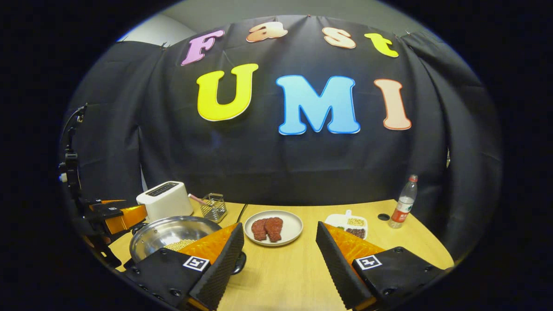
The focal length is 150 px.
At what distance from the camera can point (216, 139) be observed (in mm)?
661

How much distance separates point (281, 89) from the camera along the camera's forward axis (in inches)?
23.37

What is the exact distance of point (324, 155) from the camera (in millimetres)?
610

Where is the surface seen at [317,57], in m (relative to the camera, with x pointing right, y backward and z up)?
(0.189, -0.553, 0.537)

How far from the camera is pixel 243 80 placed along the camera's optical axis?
60.1 centimetres

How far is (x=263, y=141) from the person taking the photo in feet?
2.084

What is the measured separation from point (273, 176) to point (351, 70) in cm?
68.3

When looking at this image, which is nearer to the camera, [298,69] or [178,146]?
[298,69]

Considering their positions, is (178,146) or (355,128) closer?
(355,128)

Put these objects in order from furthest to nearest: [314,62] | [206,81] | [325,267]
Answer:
[206,81]
[314,62]
[325,267]

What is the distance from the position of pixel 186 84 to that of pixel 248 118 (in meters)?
0.477

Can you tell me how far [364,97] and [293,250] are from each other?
736 mm

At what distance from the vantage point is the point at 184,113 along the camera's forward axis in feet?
2.170

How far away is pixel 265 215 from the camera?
525 mm

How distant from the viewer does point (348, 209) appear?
1.704 feet

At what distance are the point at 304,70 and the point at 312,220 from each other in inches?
28.53

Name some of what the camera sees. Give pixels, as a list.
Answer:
- clear plastic bottle [403, 202]
- light wooden table [297, 280]
- black induction cooktop [129, 263]
- dark side handle [239, 262]

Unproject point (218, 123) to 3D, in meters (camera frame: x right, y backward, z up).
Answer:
(-0.272, -0.649, 0.174)
